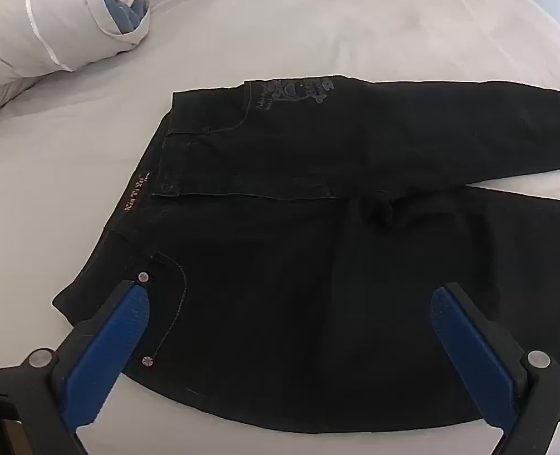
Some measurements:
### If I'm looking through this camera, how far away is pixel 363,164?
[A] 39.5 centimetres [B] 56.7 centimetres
A

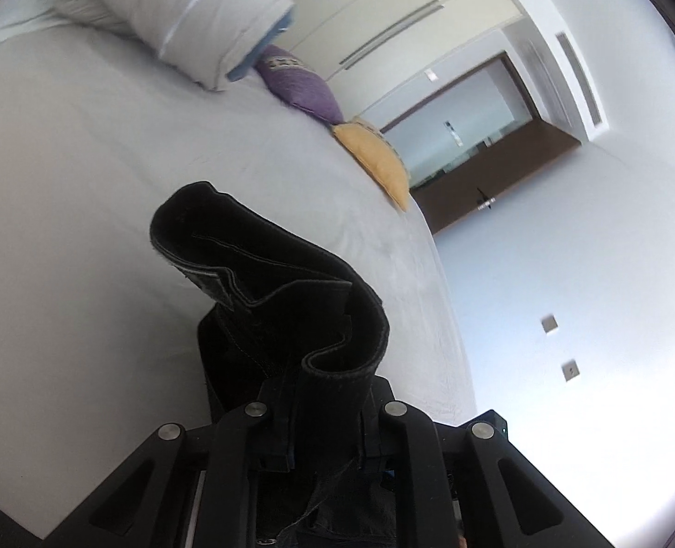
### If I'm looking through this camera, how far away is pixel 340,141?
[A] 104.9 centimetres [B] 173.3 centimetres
A

